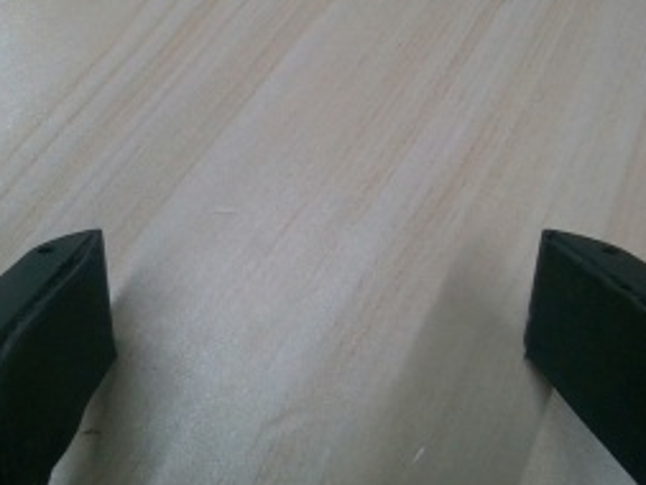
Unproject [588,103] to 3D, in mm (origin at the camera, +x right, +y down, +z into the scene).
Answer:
(64, -34, 140)

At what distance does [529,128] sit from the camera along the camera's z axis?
5.29 inches

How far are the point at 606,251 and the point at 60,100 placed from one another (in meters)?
0.117

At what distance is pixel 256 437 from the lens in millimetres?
96

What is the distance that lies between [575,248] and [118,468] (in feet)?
0.265

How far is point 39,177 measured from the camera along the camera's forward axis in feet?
0.378

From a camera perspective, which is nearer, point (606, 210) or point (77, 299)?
point (77, 299)

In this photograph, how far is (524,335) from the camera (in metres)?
0.109

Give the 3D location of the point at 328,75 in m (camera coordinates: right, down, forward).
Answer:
(0.001, -0.041, 0.137)

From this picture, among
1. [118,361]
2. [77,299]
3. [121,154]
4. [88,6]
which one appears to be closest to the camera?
[77,299]

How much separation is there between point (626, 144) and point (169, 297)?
0.109 m

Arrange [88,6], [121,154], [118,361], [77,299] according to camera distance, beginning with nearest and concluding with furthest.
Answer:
[77,299], [118,361], [121,154], [88,6]

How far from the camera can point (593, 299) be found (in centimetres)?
8.0

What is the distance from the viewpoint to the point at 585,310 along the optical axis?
0.082m

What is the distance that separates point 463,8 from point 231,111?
7.2 centimetres

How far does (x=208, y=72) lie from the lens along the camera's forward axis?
0.133 meters

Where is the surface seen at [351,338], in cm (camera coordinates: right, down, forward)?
(0.5, 1.8, 10.6)

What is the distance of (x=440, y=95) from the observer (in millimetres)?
137

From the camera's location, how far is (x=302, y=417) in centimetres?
9.8

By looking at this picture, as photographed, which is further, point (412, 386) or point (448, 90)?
point (448, 90)

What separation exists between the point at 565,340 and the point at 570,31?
3.94 inches
